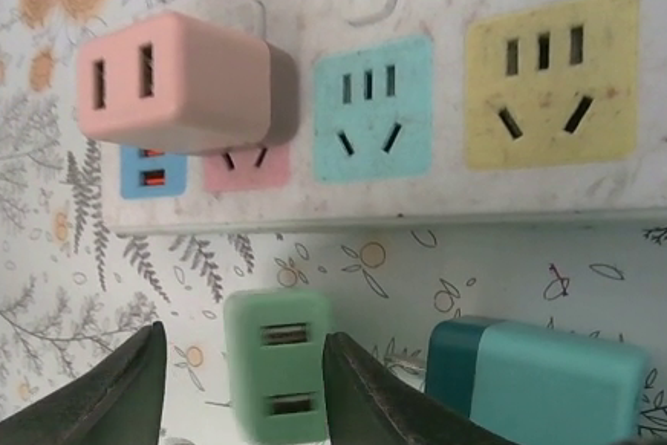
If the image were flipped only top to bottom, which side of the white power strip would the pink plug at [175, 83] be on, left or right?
left
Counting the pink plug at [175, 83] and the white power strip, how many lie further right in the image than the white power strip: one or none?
none
